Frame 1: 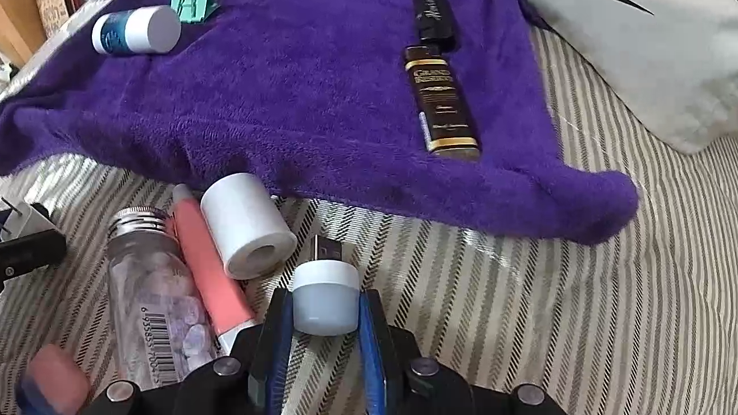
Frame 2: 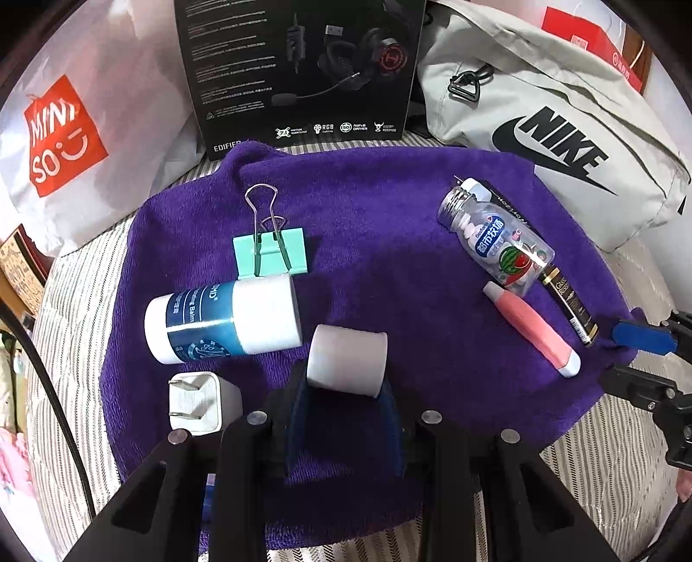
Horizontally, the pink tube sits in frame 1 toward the left.
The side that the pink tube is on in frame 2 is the right.
